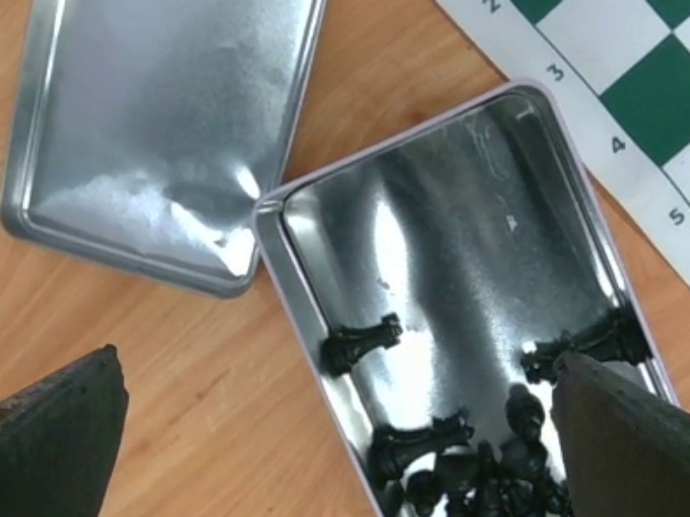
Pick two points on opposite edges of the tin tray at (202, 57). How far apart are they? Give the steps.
Physical size ≈ 12.1 cm
Opposite edges: (30, 22), (305, 78)
Apparent size = sqrt((305 - 30)^2 + (78 - 22)^2) = 281 px
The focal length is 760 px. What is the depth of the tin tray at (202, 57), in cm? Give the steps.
Depth = focal length * physical size / apparent size = 760 * 12.1 / 281 = 32.7 cm
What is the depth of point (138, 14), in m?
0.317
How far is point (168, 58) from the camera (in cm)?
31.8
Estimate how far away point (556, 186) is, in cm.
30.1
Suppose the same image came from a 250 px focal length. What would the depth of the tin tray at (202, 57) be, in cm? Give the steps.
Depth = focal length * physical size / apparent size = 250 * 12.1 / 281 = 10.8 cm
